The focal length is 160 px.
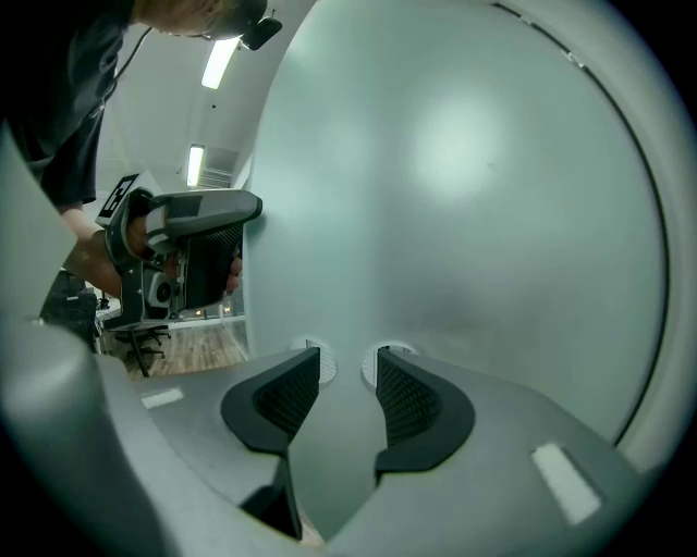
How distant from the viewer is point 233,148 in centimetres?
200.5

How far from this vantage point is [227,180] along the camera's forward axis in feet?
8.027

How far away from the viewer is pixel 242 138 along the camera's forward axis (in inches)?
74.01

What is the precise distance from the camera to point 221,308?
2963mm

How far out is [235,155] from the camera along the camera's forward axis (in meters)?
2.143

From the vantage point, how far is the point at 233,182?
88.60 inches
